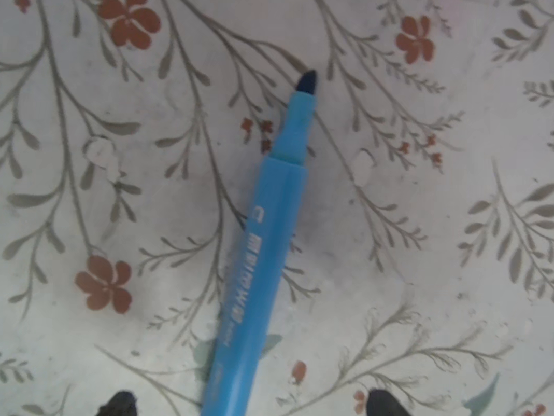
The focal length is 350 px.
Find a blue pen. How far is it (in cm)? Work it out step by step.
Pixel: (248, 306)
Edge pixels: (238, 255), (283, 267)
Size in the image = √((283 − 238)² + (267 − 255)²) = 47 px
Real size ≈ 1.4 cm
Depth = focal length × real size / size in the image = 350 × 1.4 / 47 = 10.4 cm
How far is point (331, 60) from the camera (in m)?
0.112
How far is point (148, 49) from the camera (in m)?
0.103
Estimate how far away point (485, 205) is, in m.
0.132
